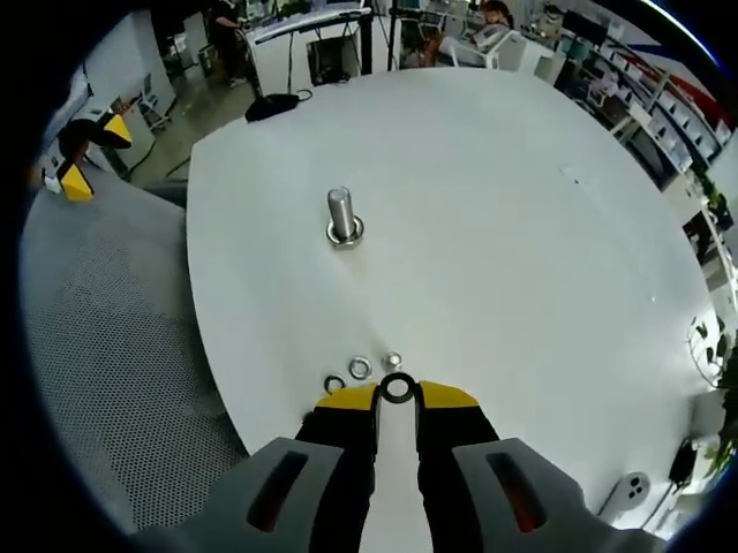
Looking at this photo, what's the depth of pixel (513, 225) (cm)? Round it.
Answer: Approx. 27 cm.
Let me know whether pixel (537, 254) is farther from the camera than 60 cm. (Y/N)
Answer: N.
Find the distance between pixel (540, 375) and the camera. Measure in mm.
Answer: Approx. 199 mm.
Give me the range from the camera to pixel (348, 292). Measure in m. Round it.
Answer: Approx. 0.23 m.
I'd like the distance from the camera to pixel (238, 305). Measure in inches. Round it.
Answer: Approx. 9 in.
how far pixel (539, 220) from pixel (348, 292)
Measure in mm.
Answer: Approx. 258 mm.
